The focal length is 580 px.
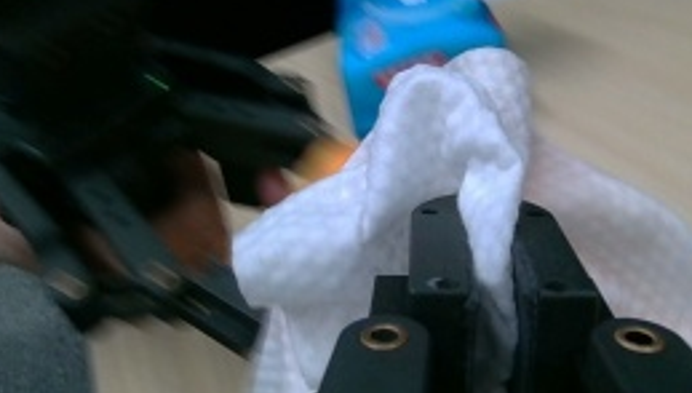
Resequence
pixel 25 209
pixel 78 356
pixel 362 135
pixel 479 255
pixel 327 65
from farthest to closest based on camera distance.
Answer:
pixel 78 356 > pixel 327 65 > pixel 362 135 > pixel 25 209 > pixel 479 255

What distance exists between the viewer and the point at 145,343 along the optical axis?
318 millimetres

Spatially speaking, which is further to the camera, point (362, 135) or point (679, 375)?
point (362, 135)

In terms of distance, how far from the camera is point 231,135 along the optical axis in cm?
19.7

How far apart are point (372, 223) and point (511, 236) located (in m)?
0.022

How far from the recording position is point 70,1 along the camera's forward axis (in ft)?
0.575

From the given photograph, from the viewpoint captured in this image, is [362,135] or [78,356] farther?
[78,356]

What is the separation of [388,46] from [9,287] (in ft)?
4.772

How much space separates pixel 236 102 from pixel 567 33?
15.18 inches

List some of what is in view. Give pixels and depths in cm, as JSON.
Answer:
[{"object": "wipe", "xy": [455, 148], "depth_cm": 9.5}]

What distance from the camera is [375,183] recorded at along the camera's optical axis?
95 millimetres

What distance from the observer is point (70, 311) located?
154mm

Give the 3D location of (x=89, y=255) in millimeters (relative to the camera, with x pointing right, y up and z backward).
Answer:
(-77, -18, -186)

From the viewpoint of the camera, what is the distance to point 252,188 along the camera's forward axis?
0.228 metres

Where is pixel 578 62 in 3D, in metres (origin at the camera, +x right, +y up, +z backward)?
(0.187, 0.107, -0.447)

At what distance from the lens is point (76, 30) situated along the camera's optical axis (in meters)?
0.180

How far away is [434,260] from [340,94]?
424mm

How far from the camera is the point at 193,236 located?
0.237m
